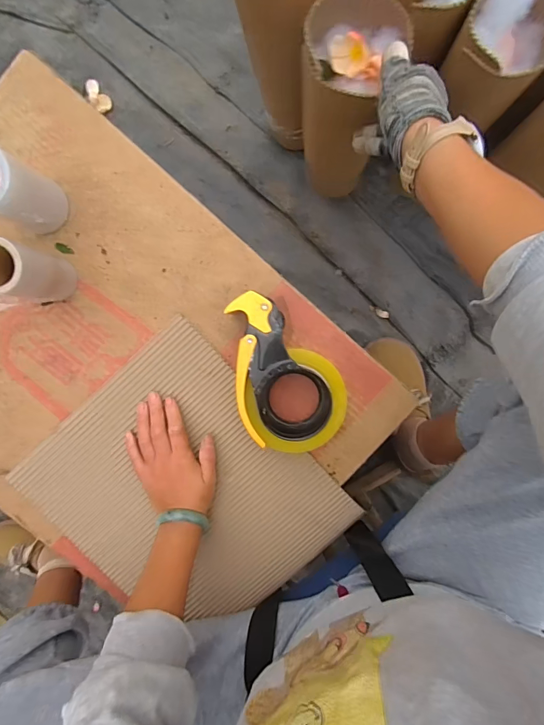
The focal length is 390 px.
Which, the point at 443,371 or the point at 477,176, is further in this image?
the point at 443,371

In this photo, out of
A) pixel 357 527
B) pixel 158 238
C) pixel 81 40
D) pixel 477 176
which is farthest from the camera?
pixel 81 40

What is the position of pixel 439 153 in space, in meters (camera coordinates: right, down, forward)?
(0.121, -0.150, 0.283)

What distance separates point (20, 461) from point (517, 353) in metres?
0.525

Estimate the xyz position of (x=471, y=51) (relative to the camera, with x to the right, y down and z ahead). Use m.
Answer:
(0.182, -0.282, 0.359)

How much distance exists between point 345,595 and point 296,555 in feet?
0.376

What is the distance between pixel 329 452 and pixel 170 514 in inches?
7.76

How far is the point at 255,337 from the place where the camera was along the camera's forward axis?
398mm

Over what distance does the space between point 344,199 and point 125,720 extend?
27.13 inches

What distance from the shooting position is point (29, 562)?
2.089ft

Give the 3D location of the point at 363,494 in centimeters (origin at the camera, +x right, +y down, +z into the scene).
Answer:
(16.1, 23.3, 68.0)

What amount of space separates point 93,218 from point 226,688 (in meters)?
0.518

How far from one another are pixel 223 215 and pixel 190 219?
0.826 ft

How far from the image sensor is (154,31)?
646 millimetres

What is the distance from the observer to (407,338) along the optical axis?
2.219ft

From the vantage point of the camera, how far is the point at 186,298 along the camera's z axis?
45.5 cm

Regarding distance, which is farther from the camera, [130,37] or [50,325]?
[130,37]

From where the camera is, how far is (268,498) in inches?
18.71

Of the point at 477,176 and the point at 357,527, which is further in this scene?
the point at 357,527

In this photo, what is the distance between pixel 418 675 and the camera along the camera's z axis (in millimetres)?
187

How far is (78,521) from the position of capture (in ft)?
1.576

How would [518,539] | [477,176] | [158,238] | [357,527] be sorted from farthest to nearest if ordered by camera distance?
[357,527], [158,238], [518,539], [477,176]

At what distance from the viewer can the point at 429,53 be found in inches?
15.49
